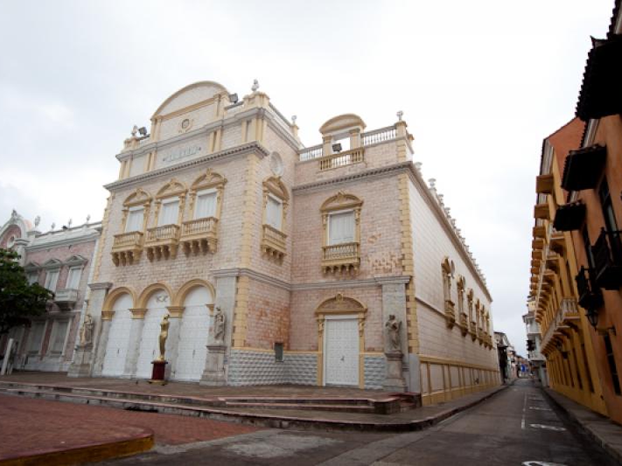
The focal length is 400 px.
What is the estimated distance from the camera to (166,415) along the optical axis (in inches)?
394

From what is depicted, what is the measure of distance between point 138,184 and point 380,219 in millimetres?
14038

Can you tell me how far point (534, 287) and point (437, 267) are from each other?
18.4 meters

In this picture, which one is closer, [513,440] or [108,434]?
[108,434]

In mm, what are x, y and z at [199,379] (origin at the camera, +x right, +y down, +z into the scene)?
(-4715, 6183, 16614)

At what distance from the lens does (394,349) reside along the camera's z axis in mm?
15735

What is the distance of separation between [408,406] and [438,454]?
686 cm

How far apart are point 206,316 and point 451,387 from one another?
13101mm

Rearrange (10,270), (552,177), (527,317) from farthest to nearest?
1. (527,317)
2. (10,270)
3. (552,177)

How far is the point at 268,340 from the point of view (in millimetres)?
17695

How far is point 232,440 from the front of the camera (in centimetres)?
732

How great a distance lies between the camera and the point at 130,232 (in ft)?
69.0

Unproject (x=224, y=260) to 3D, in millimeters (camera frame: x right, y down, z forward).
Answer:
(-3938, 1263, 17827)

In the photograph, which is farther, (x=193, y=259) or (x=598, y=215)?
(x=193, y=259)

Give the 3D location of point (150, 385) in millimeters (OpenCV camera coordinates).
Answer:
(-6441, 6079, 15607)

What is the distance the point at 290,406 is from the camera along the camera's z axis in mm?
11504

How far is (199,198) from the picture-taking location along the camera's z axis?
20.1 m

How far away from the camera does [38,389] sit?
1343cm

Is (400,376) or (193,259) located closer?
(400,376)

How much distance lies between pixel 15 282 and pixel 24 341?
4795mm

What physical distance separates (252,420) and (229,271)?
8.56 metres

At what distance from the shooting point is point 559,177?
13.8m

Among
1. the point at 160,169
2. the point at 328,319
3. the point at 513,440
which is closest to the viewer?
the point at 513,440
